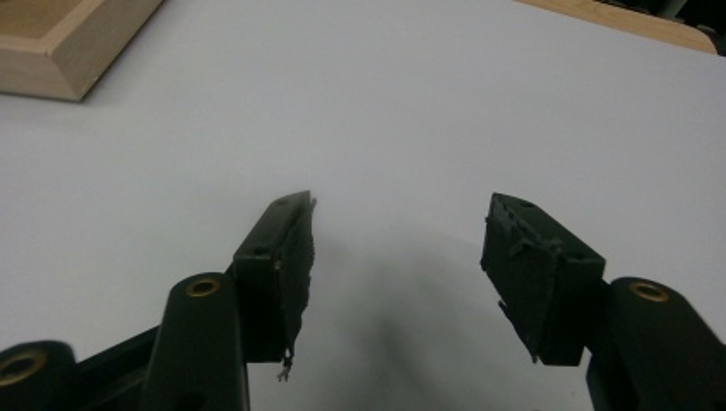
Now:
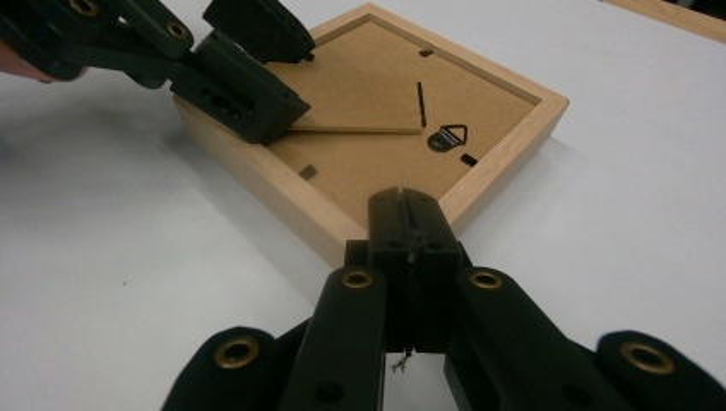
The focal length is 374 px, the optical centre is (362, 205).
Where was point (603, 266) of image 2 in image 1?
[179, 107]
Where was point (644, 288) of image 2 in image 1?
[206, 115]
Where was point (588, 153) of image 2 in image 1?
[202, 37]
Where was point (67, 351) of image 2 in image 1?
out of view
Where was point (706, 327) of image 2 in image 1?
[242, 129]
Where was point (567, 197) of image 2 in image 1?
[168, 69]
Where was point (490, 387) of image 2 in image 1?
on the gripper
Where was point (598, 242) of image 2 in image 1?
[182, 93]
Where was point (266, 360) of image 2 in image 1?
on the gripper
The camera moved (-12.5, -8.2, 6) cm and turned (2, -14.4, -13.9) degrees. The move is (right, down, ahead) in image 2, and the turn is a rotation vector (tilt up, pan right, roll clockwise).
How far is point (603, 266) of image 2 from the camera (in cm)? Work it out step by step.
Match in image 1: (179, 107)
Lens distortion: small
Without the rotation = (179, 107) rotated by (-2, 14.4, 13.9) degrees = (309, 101)
Parallax in x = 309 - 603 = -294 px
Pixels from centre = 309 - 362 = -53 px
Depth = (focal length * move right - pixels from centre * move ahead) / parallax = (374 * (-12.5) - (-53) * 6) / (-294) = (-4675 - (-318)) / (-294) = -4357 / (-294) = 14.8 cm
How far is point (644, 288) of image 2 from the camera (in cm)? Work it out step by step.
Match in image 1: (206, 115)
Lens distortion: small
Without the rotation = (206, 115) rotated by (-2, 14.4, 13.9) degrees = (330, 112)
Parallax in x = 330 - 644 = -314 px
Pixels from centre = 330 - 362 = -32 px
Depth = (focal length * move right - pixels from centre * move ahead) / parallax = (374 * (-12.5) - (-32) * 6) / (-314) = (-4675 - (-192)) / (-314) = -4483 / (-314) = 14.3 cm
